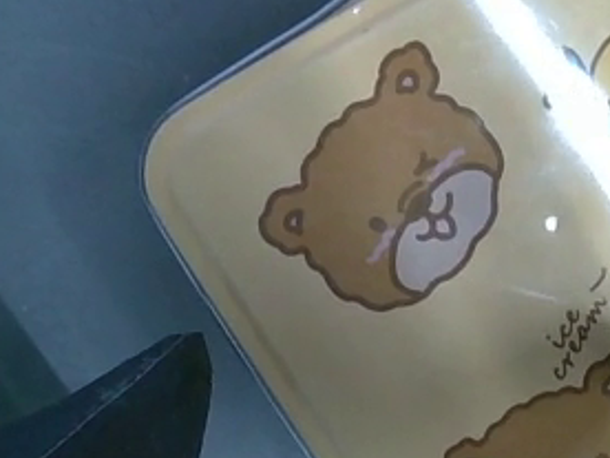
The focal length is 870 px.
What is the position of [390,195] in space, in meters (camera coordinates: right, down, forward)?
(0.014, -0.005, 0.137)

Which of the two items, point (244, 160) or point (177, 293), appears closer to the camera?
point (244, 160)

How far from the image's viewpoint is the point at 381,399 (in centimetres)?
14.1

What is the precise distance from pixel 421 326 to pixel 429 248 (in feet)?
0.042

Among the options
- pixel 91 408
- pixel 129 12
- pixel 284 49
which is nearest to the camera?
pixel 91 408

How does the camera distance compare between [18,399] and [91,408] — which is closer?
[91,408]

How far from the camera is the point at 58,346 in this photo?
0.610 feet

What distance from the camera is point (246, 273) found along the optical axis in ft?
0.454

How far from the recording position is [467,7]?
13.5cm

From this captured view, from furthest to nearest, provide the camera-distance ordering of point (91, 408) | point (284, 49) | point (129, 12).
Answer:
point (129, 12)
point (284, 49)
point (91, 408)

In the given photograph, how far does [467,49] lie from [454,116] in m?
0.011

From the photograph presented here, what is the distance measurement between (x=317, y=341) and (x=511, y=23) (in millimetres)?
60

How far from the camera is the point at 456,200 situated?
0.453ft

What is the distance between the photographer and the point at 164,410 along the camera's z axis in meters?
0.129

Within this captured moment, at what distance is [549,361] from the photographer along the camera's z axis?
0.143 meters

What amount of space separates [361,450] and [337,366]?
0.015m

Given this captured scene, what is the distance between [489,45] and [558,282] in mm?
41

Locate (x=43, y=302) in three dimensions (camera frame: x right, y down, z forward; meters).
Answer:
(-0.053, 0.015, 0.185)

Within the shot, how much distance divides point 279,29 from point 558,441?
0.101 m

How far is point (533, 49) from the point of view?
0.136 m

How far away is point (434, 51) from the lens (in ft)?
0.442

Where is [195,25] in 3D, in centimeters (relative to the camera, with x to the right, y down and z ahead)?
(-2.2, -4.2, 18.3)

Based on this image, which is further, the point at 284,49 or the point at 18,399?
the point at 18,399
